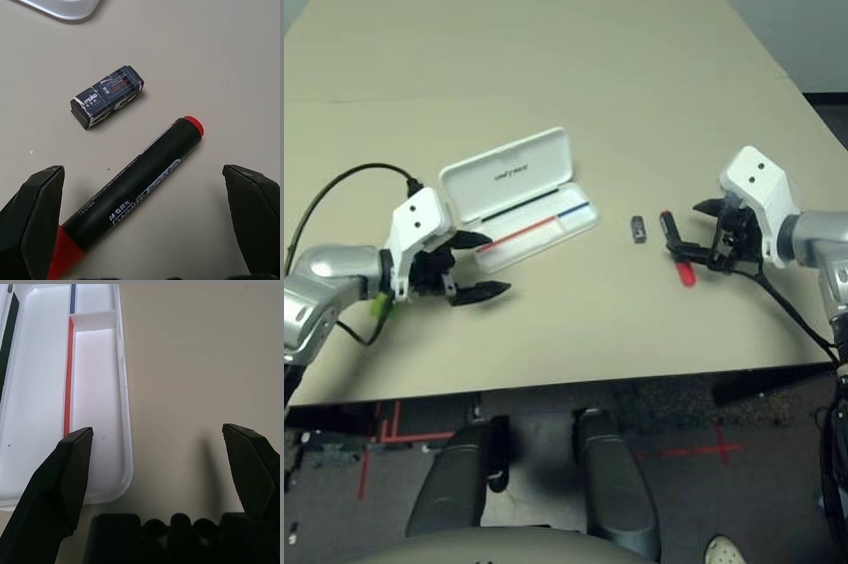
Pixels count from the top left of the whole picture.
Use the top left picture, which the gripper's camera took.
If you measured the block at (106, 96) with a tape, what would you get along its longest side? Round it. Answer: roughly 2 inches
